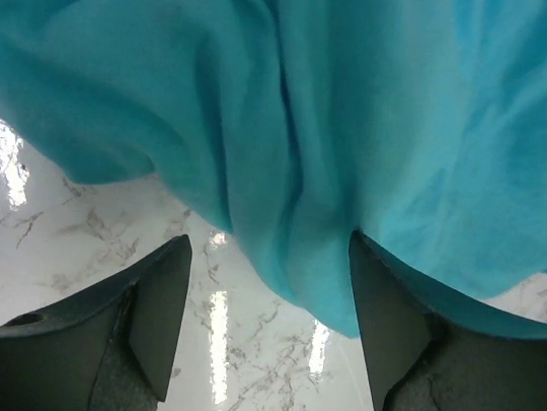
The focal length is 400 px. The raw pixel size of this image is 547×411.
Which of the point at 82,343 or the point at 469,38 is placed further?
the point at 469,38

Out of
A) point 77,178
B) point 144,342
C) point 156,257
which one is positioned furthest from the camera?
point 77,178

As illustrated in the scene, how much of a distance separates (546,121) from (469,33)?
65 millimetres

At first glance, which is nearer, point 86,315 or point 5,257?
point 86,315

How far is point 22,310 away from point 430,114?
0.576 ft

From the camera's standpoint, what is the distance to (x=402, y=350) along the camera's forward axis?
0.09 metres

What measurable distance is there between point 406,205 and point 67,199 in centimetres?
13.2

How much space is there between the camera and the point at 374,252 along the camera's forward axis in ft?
0.41

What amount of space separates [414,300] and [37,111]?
12.0cm

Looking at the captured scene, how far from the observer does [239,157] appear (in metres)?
0.14

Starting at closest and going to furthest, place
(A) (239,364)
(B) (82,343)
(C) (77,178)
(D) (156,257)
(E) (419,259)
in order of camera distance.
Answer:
(B) (82,343) → (D) (156,257) → (C) (77,178) → (E) (419,259) → (A) (239,364)

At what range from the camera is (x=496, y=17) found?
15.3 cm

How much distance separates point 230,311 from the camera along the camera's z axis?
0.664 feet

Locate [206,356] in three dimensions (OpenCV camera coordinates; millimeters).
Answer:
(-35, 79, 210)

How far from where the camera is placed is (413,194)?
163 millimetres

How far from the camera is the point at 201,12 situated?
0.400ft

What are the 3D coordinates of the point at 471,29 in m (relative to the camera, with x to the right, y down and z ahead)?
(0.074, -0.066, 0.146)

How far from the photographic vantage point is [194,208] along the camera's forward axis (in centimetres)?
15.6

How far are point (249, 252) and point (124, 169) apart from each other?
0.06 metres

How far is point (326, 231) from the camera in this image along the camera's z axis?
0.506 feet

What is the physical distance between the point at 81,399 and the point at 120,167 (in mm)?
88

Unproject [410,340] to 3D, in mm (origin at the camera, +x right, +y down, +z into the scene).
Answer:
(30, 29, 87)

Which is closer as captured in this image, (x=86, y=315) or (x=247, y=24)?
(x=86, y=315)
